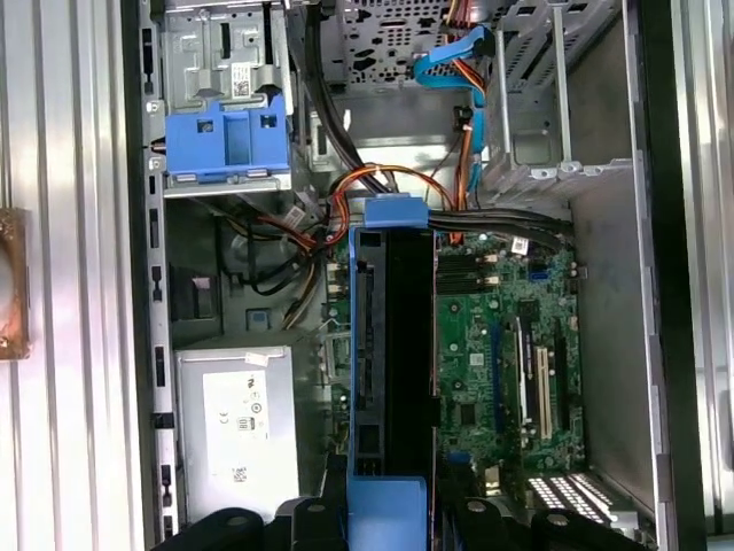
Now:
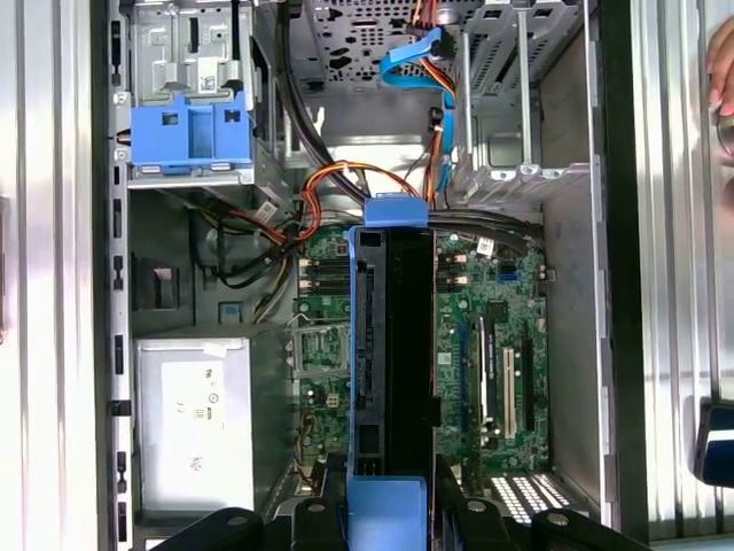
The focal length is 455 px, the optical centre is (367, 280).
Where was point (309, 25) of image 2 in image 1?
[337, 27]
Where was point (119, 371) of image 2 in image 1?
[161, 383]
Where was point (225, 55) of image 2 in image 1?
[258, 60]
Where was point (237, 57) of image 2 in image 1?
[271, 62]
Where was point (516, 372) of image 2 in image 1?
[550, 371]
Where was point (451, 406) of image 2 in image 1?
[484, 408]
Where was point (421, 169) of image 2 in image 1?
[449, 169]
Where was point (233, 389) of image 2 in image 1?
[276, 398]
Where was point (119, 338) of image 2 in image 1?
[160, 349]
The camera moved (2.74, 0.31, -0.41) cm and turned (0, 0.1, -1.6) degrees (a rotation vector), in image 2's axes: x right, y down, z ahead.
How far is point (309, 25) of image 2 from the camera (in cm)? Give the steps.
Match in image 1: (337, 27)
Lens distortion: small
With the camera's turn undone = (337, 27) rotated by (0, -0.1, 1.6) degrees = (343, 26)
Shift in x = 343 - 309 = 34 px
Pixels from centre = 343 - 367 = -24 px
Depth = (focal length * move right - pixels from centre * move ahead) / shift = (455 * 2.74 - (-24) * (-0.41)) / 34 = (1246.7 - 9.84) / 34 = 1236.86 / 34 = 36.4 cm
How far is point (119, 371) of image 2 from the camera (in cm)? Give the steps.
Match in image 1: (161, 383)
Lens distortion: small
With the camera's turn undone = (161, 383) rotated by (0, -0.1, 1.6) degrees = (157, 377)
Shift in x = 157 - 119 = 38 px
Pixels from centre = 157 - 367 = -210 px
Depth = (focal length * move right - pixels from centre * move ahead) / shift = (455 * 2.74 - (-210) * (-0.41)) / 38 = (1246.7 - 86.1) / 38 = 1160.6 / 38 = 30.5 cm
